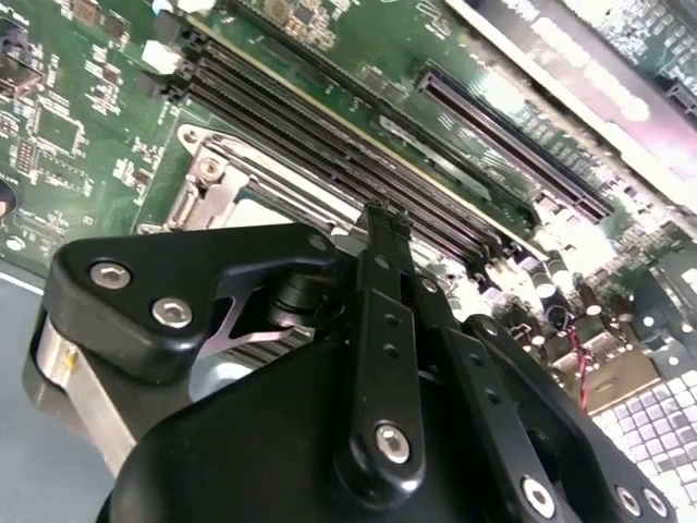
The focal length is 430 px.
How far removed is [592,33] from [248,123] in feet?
0.37

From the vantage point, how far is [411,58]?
142mm

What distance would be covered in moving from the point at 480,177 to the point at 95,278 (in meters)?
0.14

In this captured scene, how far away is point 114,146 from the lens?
0.17m

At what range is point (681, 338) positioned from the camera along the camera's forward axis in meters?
0.18

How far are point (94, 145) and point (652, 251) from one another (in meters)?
0.23

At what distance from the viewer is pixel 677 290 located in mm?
172

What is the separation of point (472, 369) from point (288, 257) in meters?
0.05

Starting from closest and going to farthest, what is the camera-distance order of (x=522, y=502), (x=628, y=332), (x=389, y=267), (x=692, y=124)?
(x=522, y=502)
(x=692, y=124)
(x=389, y=267)
(x=628, y=332)

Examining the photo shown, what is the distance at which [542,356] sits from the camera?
215mm

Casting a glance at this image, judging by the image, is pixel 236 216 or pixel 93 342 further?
pixel 236 216

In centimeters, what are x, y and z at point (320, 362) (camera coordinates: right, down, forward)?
(-0.5, 1.9, 8.0)

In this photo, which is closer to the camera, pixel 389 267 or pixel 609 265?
pixel 389 267

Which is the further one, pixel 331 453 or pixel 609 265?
pixel 609 265

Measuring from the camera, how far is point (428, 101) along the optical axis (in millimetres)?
150

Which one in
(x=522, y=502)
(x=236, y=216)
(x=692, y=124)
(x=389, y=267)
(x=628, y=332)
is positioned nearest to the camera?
(x=522, y=502)

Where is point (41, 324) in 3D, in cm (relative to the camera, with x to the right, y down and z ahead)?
(-5.3, 1.1, 7.5)

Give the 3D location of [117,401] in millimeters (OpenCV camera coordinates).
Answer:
(-35, 22, 66)

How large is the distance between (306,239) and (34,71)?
12.7 cm

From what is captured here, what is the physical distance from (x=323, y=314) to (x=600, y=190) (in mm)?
125

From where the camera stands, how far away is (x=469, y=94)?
146 millimetres

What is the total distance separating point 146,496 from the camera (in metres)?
0.05

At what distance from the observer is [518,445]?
0.237 ft
